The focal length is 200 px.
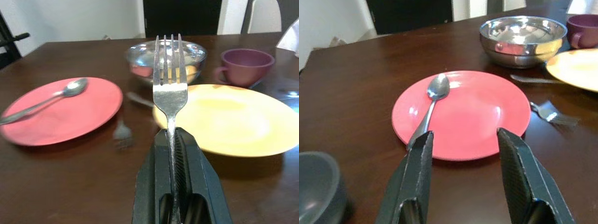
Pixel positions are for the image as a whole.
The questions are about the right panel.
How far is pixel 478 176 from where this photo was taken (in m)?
0.236

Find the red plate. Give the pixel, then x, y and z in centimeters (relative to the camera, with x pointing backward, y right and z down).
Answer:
[481,110], at (-32.1, 5.2, -0.3)

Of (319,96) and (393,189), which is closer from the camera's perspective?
(393,189)

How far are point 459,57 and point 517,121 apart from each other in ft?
0.857

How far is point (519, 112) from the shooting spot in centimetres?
29.7

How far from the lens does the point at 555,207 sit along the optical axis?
61mm

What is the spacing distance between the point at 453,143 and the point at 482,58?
0.273 meters

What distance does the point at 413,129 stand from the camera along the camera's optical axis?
0.952 ft

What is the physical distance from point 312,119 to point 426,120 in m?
0.211

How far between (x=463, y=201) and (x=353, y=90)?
1.048 feet

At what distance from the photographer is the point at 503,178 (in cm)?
9.4

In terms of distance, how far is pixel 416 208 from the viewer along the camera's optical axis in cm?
6.6

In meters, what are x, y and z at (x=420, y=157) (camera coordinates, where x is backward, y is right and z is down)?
(-0.082, -0.012, 0.018)

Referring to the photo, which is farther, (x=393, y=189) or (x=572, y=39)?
(x=572, y=39)

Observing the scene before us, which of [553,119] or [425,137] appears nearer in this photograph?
[425,137]

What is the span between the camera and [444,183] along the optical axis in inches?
9.24

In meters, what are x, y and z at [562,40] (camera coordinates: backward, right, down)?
(-0.369, 0.211, -0.134)

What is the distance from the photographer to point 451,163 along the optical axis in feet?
0.831
